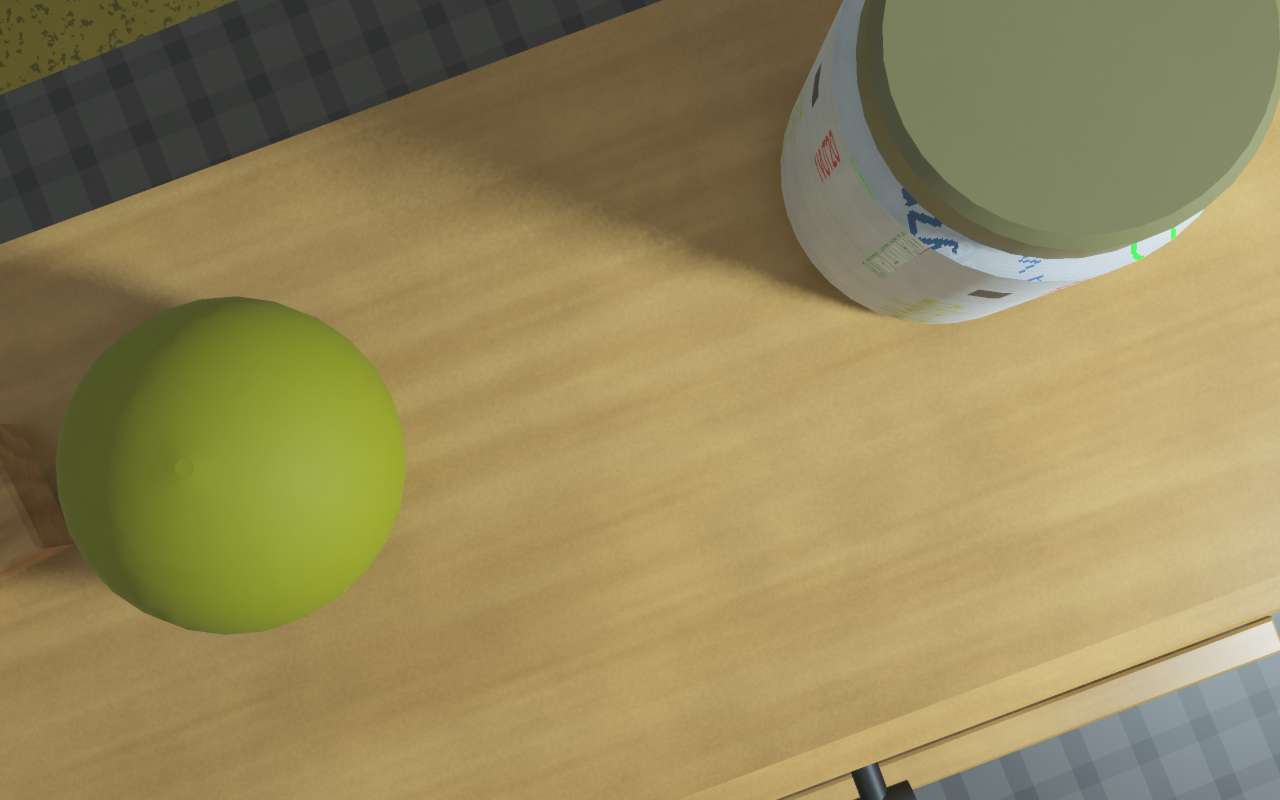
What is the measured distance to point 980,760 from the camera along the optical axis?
1.622 ft

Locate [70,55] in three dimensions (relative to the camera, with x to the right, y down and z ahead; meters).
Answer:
(-0.558, -0.338, 1.453)

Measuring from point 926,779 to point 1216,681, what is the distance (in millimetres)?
216

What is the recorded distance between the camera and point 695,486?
1.078ft

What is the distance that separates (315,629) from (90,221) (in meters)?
0.104

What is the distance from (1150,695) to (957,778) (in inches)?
6.51

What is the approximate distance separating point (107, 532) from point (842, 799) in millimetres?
300

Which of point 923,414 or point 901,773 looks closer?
point 923,414

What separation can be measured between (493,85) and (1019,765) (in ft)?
1.426

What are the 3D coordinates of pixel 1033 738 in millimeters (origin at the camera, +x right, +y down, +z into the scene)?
(131, 113, 495)

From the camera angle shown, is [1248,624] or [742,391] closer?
[742,391]

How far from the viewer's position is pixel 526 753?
0.327 meters

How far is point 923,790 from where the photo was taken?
2.109 ft

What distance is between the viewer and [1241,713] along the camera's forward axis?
0.644m

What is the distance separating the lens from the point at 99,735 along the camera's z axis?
0.327m

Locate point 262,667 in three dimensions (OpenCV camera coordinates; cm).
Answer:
(-8.3, 5.9, 32.8)

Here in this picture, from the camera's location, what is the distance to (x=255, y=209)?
0.330 meters

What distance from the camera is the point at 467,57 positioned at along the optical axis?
25.64 inches

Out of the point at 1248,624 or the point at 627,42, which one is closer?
the point at 627,42

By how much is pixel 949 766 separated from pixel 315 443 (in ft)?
0.983

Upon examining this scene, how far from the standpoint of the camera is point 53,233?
0.330 metres
